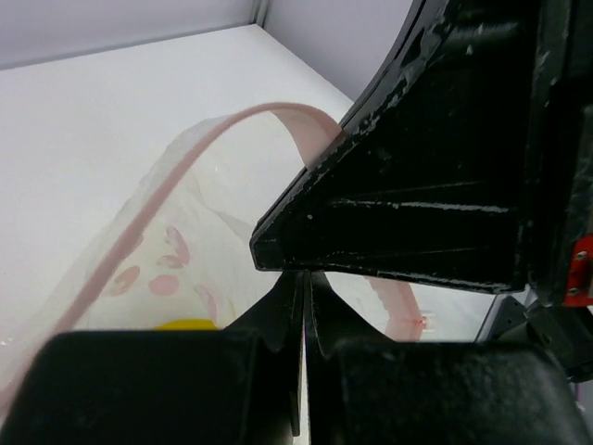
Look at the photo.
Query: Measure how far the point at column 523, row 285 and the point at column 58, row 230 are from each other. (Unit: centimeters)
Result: 42.8cm
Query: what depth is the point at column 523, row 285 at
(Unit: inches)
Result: 3.7in
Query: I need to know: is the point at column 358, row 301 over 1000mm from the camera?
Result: Nope
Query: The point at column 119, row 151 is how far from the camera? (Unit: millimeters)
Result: 468mm
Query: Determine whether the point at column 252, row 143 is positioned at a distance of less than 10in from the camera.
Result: Nope
